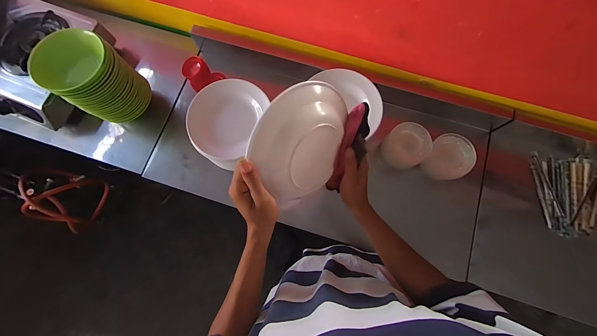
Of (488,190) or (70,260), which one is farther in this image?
(70,260)

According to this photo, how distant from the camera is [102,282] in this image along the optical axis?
1463 mm

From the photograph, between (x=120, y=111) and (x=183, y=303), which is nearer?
(x=120, y=111)

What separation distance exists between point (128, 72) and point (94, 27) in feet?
0.85

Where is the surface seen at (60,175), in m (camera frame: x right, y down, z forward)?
(-1.134, 0.035, 1.197)

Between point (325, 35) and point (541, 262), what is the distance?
0.94 meters

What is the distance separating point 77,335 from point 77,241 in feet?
1.87

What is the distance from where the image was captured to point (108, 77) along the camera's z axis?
65.6cm

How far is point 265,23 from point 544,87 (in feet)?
4.20

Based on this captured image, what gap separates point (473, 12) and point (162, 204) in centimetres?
161.0

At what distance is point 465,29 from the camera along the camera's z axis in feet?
1.80

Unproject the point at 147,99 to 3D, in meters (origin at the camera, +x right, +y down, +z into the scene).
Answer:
(-0.477, -0.215, 0.795)

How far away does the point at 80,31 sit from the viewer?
0.62 m

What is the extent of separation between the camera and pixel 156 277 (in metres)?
1.54

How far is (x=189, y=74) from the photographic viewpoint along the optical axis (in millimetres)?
758

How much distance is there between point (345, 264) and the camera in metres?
0.54

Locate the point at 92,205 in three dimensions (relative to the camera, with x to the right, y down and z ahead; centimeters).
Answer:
(-109.3, 19.9, 133.1)

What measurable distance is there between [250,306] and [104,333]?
5.343ft

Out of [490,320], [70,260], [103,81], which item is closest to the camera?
[490,320]

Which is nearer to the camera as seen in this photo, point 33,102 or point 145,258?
point 33,102

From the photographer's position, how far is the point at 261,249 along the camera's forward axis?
0.39 m

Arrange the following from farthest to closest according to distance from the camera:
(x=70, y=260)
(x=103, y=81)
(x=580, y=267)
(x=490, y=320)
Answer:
1. (x=70, y=260)
2. (x=580, y=267)
3. (x=103, y=81)
4. (x=490, y=320)

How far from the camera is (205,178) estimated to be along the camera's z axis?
2.617 ft
